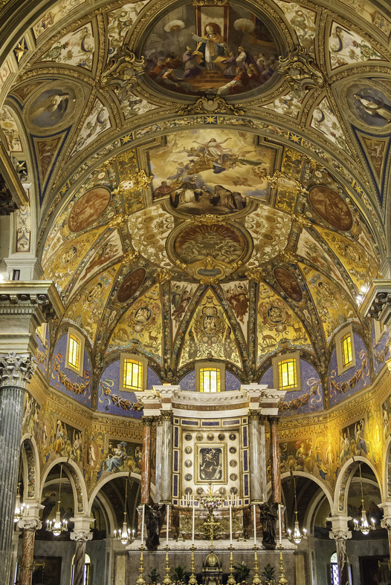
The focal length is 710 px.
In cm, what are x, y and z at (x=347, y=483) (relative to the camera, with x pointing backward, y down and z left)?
(-2698, 740, -588)

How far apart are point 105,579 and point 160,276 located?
1344 centimetres

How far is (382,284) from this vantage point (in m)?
17.7

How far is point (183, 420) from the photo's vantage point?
28.3 metres

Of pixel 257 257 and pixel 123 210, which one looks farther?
pixel 257 257

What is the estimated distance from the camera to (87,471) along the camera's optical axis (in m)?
27.2

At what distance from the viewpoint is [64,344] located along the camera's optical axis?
26652 mm

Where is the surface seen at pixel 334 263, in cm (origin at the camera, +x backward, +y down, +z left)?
(-2442, -101, -478)

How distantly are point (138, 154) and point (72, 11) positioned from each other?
21.2ft

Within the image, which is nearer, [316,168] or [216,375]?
[316,168]

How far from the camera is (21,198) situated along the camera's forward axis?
14311 mm

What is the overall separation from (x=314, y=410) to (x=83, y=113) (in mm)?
16095

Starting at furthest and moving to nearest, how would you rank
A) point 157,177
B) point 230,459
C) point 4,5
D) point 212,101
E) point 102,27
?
point 230,459 → point 157,177 → point 212,101 → point 102,27 → point 4,5

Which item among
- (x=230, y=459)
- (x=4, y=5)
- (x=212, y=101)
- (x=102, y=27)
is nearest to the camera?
(x=4, y=5)

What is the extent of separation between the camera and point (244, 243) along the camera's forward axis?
27356 mm

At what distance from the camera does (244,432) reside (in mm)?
27932

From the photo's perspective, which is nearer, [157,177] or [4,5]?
[4,5]

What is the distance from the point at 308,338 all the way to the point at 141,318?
7.12 metres

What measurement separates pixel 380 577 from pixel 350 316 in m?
13.0

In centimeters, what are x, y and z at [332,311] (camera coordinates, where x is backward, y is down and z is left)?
(-2780, 75, -540)

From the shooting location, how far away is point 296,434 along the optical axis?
29334 mm

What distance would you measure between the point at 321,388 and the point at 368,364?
155 inches

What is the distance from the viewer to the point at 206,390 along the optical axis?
101 ft
